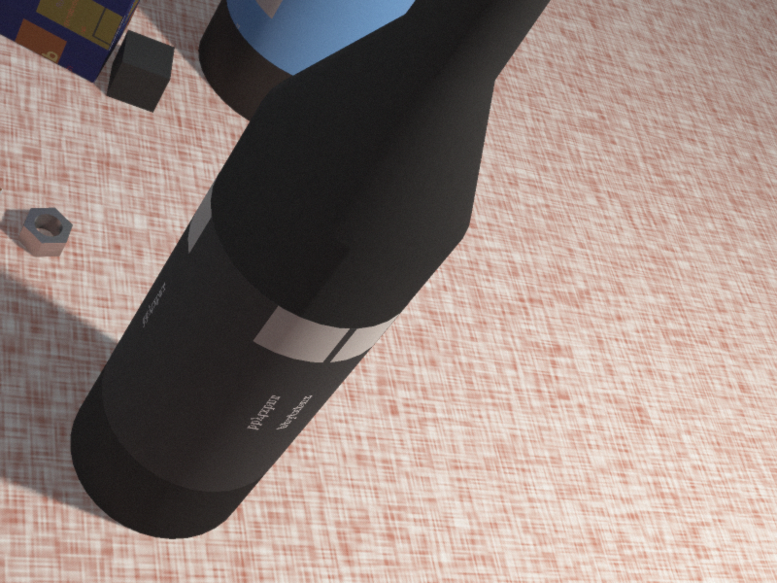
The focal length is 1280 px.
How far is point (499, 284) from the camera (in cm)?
69.3
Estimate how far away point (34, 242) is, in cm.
55.0
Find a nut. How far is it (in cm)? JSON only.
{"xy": [49, 223], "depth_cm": 56.3}
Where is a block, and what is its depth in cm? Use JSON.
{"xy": [141, 71], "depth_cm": 62.2}
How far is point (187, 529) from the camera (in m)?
0.501
